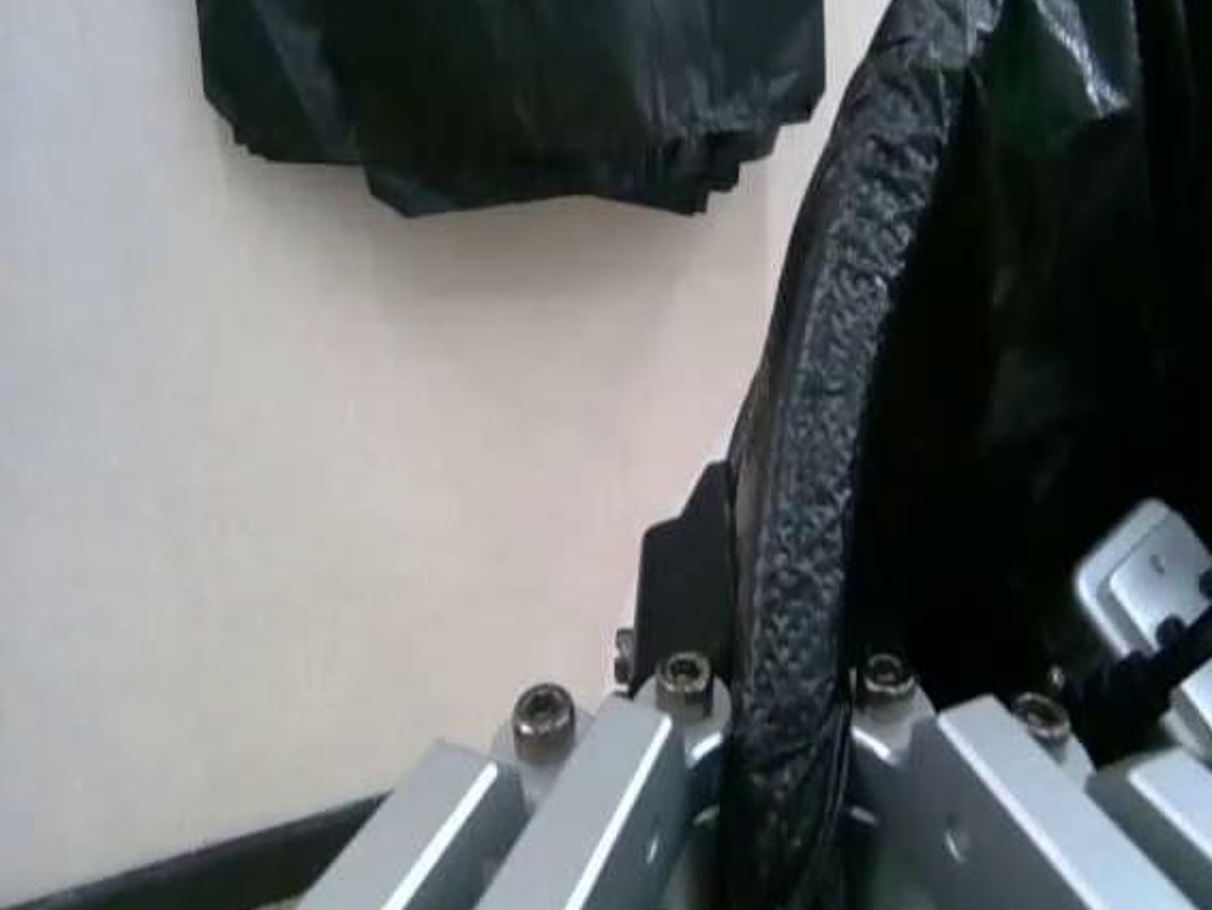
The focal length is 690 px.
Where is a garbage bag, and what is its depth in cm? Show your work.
Pixel: (474, 97)
Opposite edges: (210, 102), (814, 102)
Apparent span = 814 - 210 = 604 px
Real span ≈ 35.0 cm
Distance from the camera = focal length * real span / apparent span = 690 * 35.0 / 604 = 40.0 cm
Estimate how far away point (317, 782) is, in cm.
51.4
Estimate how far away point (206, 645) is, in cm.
45.2
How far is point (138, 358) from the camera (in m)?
0.392
